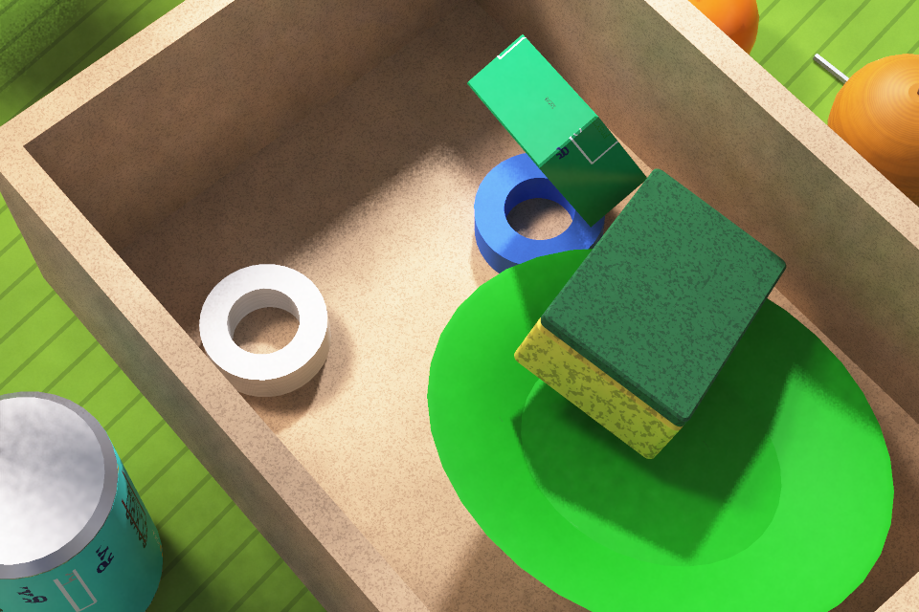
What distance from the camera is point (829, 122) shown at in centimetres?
82.3

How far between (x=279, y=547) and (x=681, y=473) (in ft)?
0.560

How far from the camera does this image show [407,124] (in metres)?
0.864

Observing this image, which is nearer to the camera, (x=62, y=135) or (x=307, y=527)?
(x=307, y=527)

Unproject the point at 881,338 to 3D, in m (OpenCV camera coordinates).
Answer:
(0.178, 0.014, 0.771)

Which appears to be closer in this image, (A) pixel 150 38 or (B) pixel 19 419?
(B) pixel 19 419

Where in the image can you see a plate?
(683, 514)

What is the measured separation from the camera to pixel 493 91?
753 mm

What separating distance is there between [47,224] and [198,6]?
0.115 m

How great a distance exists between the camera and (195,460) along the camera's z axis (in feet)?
2.609

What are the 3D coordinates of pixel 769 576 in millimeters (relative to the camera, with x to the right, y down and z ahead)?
(116, 102, 687)

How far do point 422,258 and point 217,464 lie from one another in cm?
14.6

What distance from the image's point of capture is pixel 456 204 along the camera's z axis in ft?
2.771

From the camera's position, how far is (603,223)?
817 mm

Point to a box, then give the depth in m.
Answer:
(557, 130), 0.725 m

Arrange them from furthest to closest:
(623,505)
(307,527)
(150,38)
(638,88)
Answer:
(638,88), (150,38), (623,505), (307,527)

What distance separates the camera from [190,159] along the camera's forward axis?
2.697 feet

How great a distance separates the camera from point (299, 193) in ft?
2.784

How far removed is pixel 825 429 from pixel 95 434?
0.952ft
